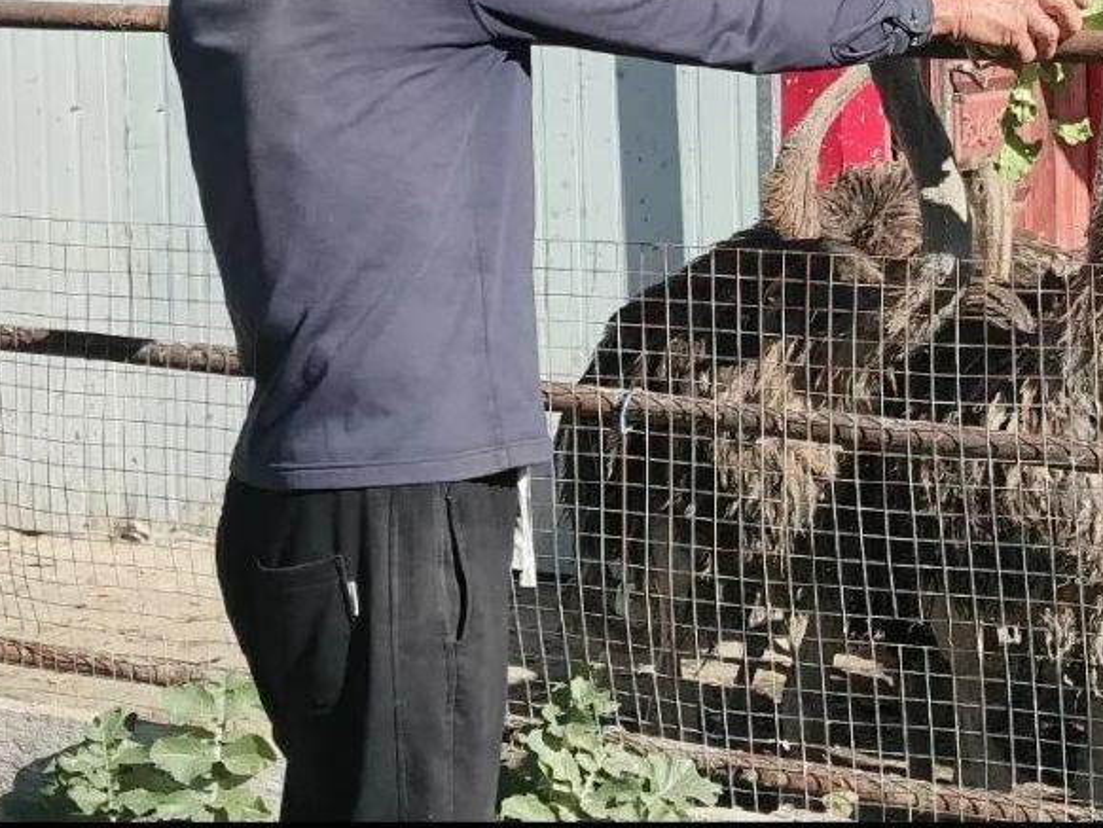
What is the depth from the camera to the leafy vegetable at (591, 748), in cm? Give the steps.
Edges: (501, 789), (720, 789)
True span across the view ~ 36.2 cm
Span in the image = 720 - 501 = 219 px
Focal length ~ 2570 px
Depth = focal length * true span / span in the image = 2570 * 36.2 / 219 = 424.8 cm
